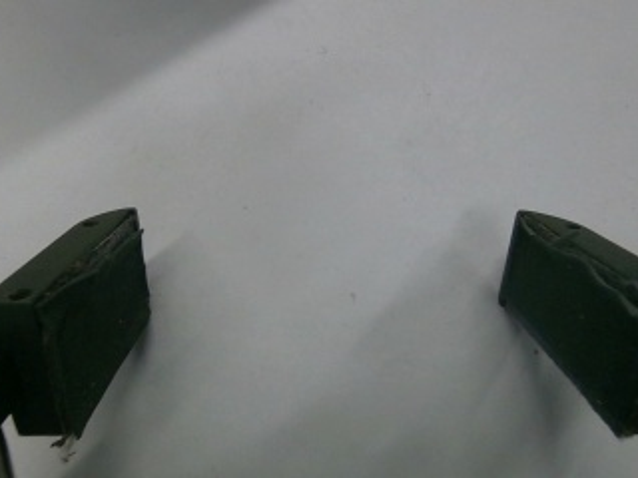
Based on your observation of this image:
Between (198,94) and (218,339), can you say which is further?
(198,94)

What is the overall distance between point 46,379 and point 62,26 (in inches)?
4.84

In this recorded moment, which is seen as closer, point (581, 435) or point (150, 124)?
point (581, 435)

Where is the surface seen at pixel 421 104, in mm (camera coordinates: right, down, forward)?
(30, -40, 129)

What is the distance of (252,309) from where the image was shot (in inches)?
3.95

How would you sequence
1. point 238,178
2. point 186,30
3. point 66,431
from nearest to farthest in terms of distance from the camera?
point 66,431 < point 238,178 < point 186,30

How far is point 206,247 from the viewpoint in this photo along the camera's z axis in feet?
0.347

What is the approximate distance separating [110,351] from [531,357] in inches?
3.50

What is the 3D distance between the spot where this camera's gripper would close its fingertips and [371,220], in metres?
0.012

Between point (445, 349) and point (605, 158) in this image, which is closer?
point (445, 349)

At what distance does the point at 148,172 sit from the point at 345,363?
7.1cm

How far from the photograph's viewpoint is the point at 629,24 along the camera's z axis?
14.8cm

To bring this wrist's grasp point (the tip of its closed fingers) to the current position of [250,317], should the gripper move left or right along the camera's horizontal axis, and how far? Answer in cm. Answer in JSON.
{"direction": "left", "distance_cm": 2.0}

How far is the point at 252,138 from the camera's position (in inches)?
4.73

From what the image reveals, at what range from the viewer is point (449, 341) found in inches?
3.95

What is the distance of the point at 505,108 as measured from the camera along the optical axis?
130mm

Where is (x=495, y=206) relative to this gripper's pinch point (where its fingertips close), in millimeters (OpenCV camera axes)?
(42, -11, 4)

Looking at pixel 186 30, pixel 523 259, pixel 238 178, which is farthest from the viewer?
pixel 186 30

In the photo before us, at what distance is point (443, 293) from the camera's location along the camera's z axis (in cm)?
10.5

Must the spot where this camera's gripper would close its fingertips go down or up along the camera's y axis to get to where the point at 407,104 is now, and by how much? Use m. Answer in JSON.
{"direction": "up", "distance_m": 0.042}

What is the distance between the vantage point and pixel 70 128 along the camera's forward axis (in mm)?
118

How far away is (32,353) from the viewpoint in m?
0.059

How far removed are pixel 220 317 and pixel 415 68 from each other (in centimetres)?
9.5

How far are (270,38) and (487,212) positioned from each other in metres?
0.085

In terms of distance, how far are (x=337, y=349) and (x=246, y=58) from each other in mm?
92

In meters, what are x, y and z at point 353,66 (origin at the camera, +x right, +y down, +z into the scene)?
(0.011, -0.053, 0.133)

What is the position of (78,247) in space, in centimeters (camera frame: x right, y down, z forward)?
(-4.1, 0.2, 7.1)
